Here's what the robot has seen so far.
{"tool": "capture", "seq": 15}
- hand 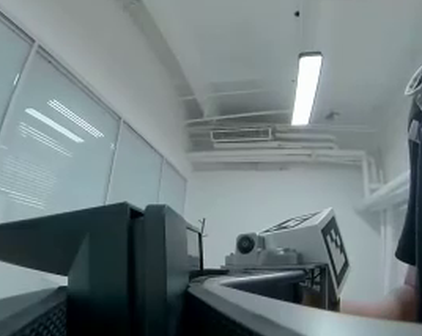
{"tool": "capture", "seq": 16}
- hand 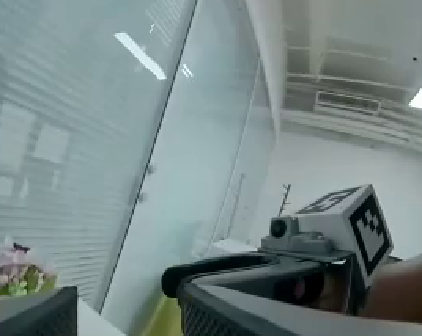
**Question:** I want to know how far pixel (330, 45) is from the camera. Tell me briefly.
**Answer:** Pixel (330, 45) appears at a camera distance of 2.65 metres.

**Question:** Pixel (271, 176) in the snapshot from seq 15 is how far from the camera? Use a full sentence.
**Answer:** The range from the camera to pixel (271, 176) in the snapshot from seq 15 is 3.68 metres.

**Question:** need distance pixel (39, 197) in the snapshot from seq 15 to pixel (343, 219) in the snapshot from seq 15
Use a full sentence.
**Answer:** A string stretched from pixel (39, 197) in the snapshot from seq 15 to pixel (343, 219) in the snapshot from seq 15 would measure 3.67 metres.

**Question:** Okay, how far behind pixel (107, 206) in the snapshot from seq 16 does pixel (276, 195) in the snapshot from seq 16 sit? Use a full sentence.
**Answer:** Measured from the camera, pixel (276, 195) in the snapshot from seq 16 sits behind pixel (107, 206) in the snapshot from seq 16 by 2.76 metres.

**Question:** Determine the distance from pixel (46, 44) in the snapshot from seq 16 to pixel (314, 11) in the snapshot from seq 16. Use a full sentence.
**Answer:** The distance separating pixel (46, 44) in the snapshot from seq 16 and pixel (314, 11) in the snapshot from seq 16 is roughly 2.69 metres.

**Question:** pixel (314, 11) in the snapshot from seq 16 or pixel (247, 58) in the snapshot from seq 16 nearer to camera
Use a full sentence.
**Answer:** Of the two, pixel (314, 11) in the snapshot from seq 16 and pixel (247, 58) in the snapshot from seq 16, the one nearest the camera is pixel (247, 58) in the snapshot from seq 16.

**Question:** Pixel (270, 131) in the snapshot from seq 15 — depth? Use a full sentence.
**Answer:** Looking through the camera, pixel (270, 131) in the snapshot from seq 15 is about 3.16 metres away.

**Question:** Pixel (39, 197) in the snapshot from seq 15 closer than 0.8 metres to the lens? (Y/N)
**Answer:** N

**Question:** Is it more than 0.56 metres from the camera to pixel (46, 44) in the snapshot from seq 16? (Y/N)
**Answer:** N

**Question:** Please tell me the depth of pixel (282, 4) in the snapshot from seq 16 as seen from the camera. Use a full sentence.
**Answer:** From the look of it, pixel (282, 4) in the snapshot from seq 16 is 2.37 metres from the camera.

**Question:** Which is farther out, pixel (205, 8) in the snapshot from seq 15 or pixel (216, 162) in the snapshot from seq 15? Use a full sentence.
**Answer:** Ranking pixel (205, 8) in the snapshot from seq 15 and pixel (216, 162) in the snapshot from seq 15 by depth, the farther comes out as pixel (216, 162) in the snapshot from seq 15.

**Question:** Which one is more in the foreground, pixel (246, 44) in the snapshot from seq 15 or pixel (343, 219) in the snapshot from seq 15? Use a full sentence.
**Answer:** The nearer to the camera, of pixel (246, 44) in the snapshot from seq 15 and pixel (343, 219) in the snapshot from seq 15, is pixel (246, 44) in the snapshot from seq 15.

